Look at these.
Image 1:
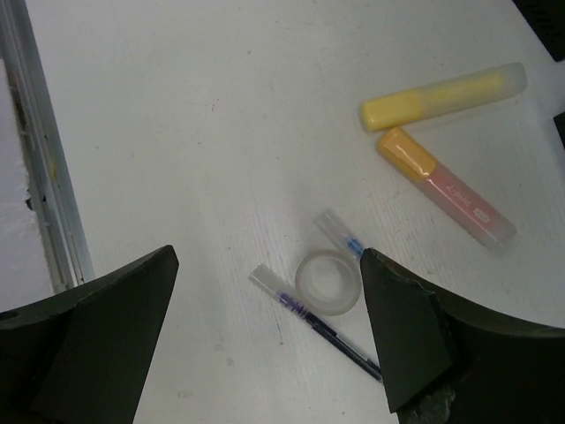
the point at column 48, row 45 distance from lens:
33.4 centimeters
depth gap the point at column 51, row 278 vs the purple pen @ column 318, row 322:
4.9 centimeters
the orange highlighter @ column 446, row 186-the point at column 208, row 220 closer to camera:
The orange highlighter @ column 446, row 186
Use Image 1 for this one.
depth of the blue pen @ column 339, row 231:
27.9 centimeters
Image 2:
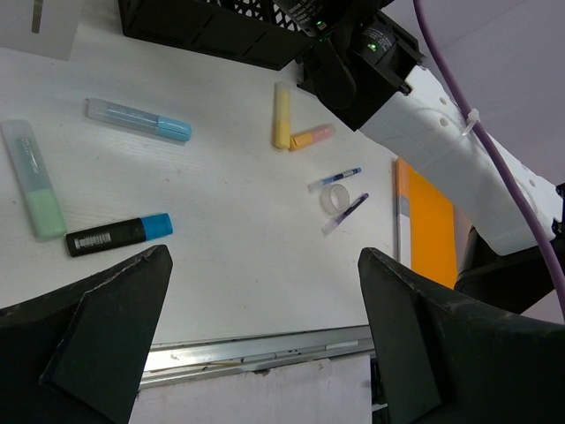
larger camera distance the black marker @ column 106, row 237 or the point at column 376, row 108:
The black marker @ column 106, row 237
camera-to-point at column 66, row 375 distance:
7.9 centimeters
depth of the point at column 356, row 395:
53.5 centimeters
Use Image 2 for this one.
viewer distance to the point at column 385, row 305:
11.4 centimeters
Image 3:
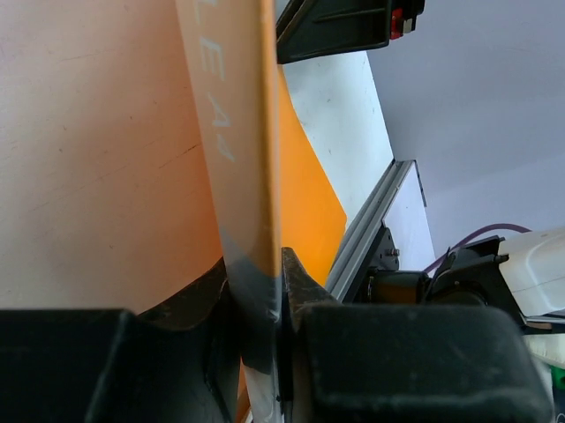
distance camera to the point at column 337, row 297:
34.3 centimeters
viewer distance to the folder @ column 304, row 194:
31.1 centimeters
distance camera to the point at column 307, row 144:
31.9 centimeters
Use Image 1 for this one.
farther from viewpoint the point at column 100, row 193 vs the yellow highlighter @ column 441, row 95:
The point at column 100, row 193
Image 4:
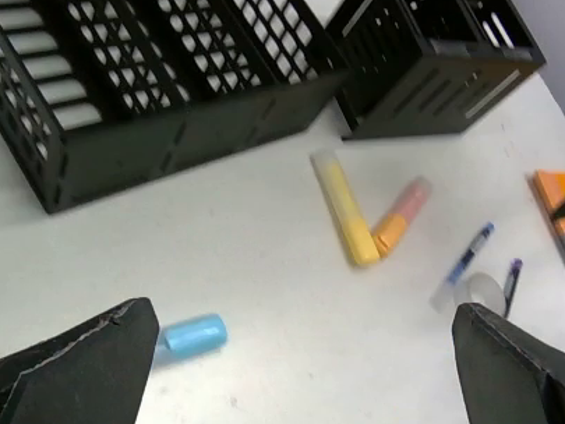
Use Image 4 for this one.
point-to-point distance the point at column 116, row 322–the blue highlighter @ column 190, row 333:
24.9 centimeters
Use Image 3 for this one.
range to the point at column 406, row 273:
37.6 centimeters
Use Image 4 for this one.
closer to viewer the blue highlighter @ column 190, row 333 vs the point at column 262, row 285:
The blue highlighter @ column 190, row 333
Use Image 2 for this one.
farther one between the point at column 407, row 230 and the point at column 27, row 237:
The point at column 407, row 230
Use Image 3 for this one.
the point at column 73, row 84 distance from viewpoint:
15.9 centimeters
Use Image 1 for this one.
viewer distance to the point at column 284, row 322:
28.6 centimeters
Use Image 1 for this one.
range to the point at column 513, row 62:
25.5 centimeters
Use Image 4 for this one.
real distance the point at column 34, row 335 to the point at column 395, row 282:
29.7 centimeters
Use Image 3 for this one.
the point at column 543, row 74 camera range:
44.7 centimeters
